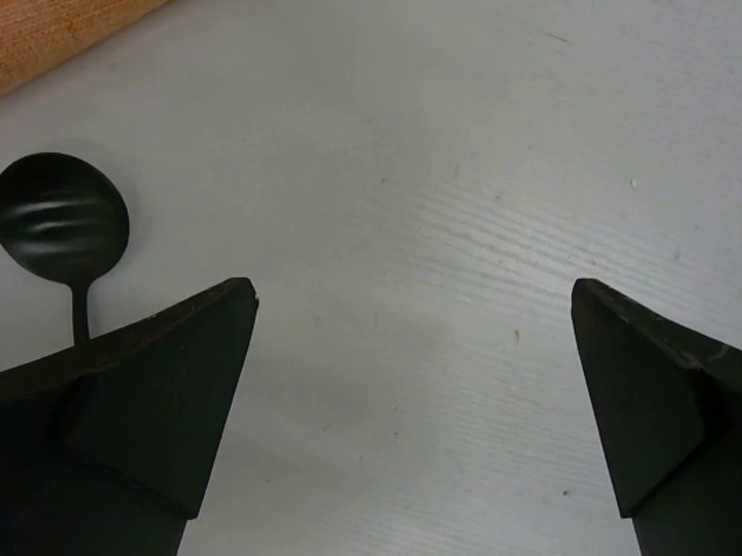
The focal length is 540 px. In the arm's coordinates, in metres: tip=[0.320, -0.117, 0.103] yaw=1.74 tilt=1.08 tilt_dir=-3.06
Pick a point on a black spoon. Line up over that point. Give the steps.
Black spoon: pixel (61, 223)
Going straight down, the gripper lands at: (396, 305)
Offset right in the image ≈ -0.131 m
Offset up in the image ≈ 0.029 m
Image right, in the arm's axes = (cos(yaw), sin(yaw)) = (cos(1.74), sin(1.74)) = (-0.168, 0.986)
Image up, in the arm's axes = (-sin(yaw), cos(yaw)) = (-0.986, -0.168)
Move = offset right × image right + offset up × image up = -0.131 × (-0.168, 0.986) + 0.029 × (-0.986, -0.168) = (-0.007, -0.134) m
Target = tip + move = (0.320, -0.117) + (-0.007, -0.134) = (0.313, -0.251) m
Length of the move = √((-0.007)² + (-0.134)²) = 0.134 m
Lined up already (within 0.02 m)? 0.134 ≥ 0.02, so no
